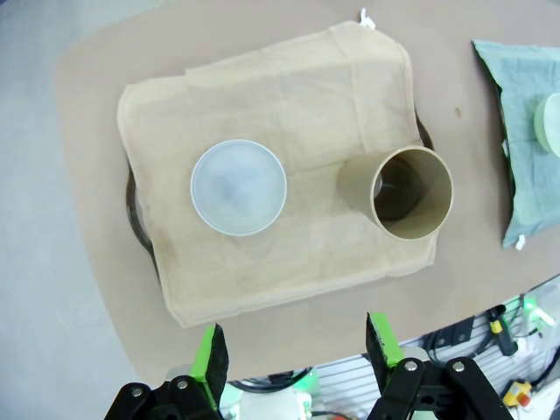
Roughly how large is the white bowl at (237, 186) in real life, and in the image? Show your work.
Physical size ≈ 12.6 cm
Edges: (190, 187), (286, 187)
Size in the image = 286 - 190 = 96 px
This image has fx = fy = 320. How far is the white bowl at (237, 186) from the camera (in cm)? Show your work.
Distance from the camera = focal length × physical size / size in the image = 320 × 12.6 / 96 = 42.0 cm
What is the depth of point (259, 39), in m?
0.40
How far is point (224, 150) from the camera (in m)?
0.40
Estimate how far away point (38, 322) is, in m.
1.01
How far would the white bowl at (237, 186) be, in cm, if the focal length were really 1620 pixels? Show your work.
Distance from the camera = focal length × physical size / size in the image = 1620 × 12.6 / 96 = 212.6 cm
